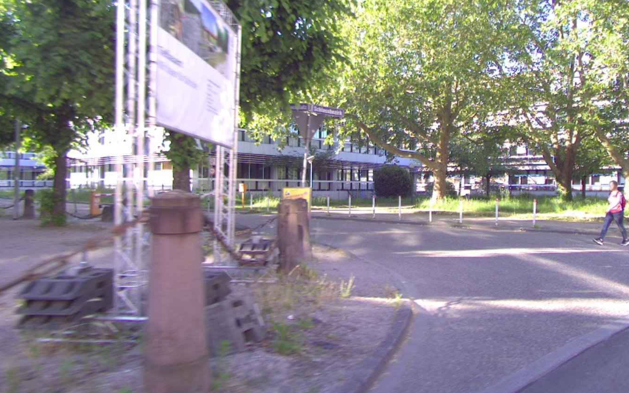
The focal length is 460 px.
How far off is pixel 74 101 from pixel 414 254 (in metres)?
6.66

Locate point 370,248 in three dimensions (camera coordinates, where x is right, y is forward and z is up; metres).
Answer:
(1.30, 10.46, -1.14)

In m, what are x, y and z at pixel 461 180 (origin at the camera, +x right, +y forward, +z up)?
(21.22, 64.78, 2.15)

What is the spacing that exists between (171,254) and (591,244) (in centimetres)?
940

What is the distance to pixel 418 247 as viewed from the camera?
10576mm

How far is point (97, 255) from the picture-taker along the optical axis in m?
9.11

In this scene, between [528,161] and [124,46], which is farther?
[528,161]

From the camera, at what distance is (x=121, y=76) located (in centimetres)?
391

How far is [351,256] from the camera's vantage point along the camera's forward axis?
9.34 meters

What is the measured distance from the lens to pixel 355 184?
155ft

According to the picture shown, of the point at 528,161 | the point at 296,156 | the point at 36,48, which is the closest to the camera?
the point at 36,48

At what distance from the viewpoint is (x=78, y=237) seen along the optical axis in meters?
11.7

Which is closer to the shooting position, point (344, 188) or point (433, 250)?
point (433, 250)

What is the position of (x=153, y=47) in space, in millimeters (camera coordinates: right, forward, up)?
(-1378, 4103, 1236)

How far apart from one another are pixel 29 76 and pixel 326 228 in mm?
9481

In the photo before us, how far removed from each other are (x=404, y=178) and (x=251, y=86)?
34.6m

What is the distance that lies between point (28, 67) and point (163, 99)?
194 inches

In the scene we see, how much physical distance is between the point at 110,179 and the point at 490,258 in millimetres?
39879

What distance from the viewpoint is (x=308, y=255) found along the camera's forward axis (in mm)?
8840

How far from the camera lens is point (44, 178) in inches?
2381

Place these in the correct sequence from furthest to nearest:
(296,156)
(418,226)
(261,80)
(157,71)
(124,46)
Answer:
(296,156), (418,226), (261,80), (157,71), (124,46)

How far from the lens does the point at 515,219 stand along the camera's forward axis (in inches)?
691
